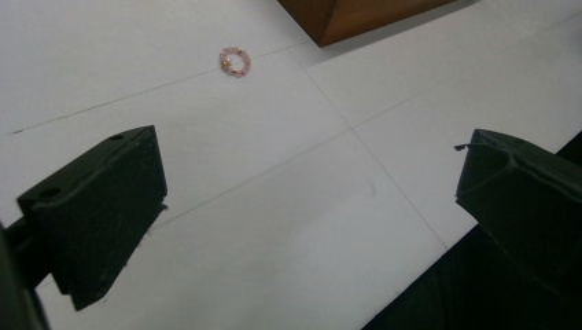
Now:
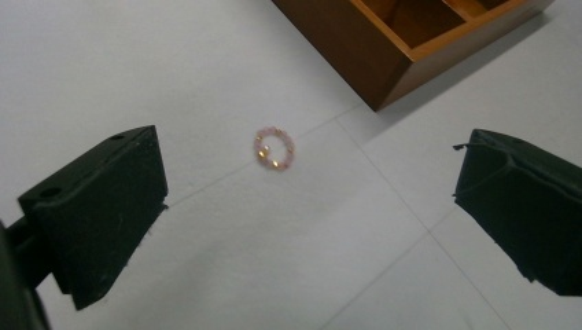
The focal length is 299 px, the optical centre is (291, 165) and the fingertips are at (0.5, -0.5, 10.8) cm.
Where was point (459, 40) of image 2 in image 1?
out of view
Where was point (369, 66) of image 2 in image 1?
[313, 7]
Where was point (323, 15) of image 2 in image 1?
out of view
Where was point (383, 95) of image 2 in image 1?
[323, 30]
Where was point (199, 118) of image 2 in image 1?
[178, 37]
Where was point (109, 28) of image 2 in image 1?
out of view
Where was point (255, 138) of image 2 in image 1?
[221, 52]
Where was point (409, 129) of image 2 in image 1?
[347, 62]
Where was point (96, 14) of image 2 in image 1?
out of view
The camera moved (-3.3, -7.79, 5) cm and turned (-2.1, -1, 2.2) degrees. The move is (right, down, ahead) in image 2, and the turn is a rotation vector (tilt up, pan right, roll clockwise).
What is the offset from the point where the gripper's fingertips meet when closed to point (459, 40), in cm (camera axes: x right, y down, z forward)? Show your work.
In image 1: out of view, so can't triangulate
Estimated depth ~ 18.8 cm
Right of the camera = (x - centre x) * depth / focal length = (459 - 291) * 18.8 / 299 = 10.6 cm
Down from the camera = (y - centre y) * depth / focal length = (40 - 165) * 18.8 / 299 = -7.9 cm
From the fingertips = (right, down, depth) - fingertips = (10.6, -7.9, 18.8) - (0.5, -0.5, 10.8) = (10.1, -7.4, 8.0) cm
Is that point where the fingertips would close? no
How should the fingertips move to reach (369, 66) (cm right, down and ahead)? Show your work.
In image 1: (313, 7)
Lens distortion: small
Corrected for the turn = (313, 7) rotated by (2.1, 1, -2.2) degrees = (312, -8)
Parallax in y = -8 - 66 = -74 px
Pixels from centre = -8 - 165 = -173 px
Depth = (focal length * move down - pixels from centre * move ahead) / parallax = (299 * (-7.79) - (-173) * 5) / (-74) = (-2329.21 - (-865)) / (-74) = -1464.21 / (-74) = 19.8 cm
Right of the camera = (x - centre x) * depth / focal length = (369 - 291) * 19.8 / 299 = 5.2 cm
Down from the camera = (y - centre y) * depth / focal length = (66 - 165) * 19.8 / 299 = -6.6 cm
From the fingertips = (right, down, depth) - fingertips = (5.2, -6.6, 19.8) - (0.5, -0.5, 10.8) = (4.7, -6.1, 9.0) cm
Is that point where the fingertips would close? no
